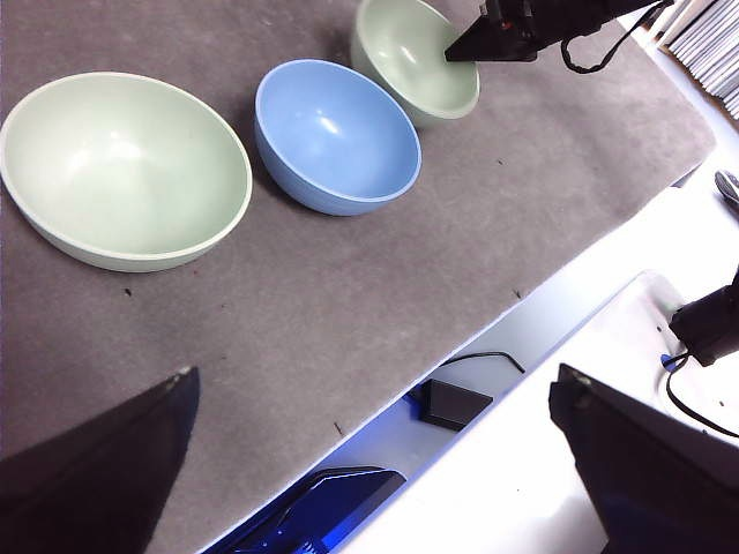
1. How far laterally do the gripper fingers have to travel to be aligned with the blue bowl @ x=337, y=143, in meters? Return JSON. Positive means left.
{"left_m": 0.036}
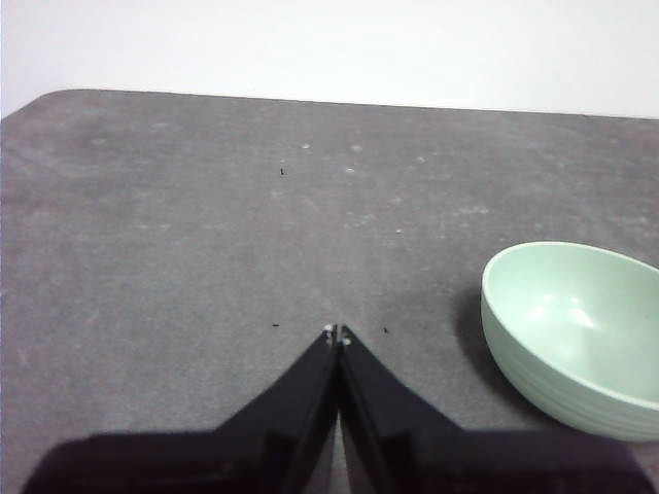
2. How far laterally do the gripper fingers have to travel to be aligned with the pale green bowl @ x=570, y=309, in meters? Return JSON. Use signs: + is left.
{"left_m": -0.160}
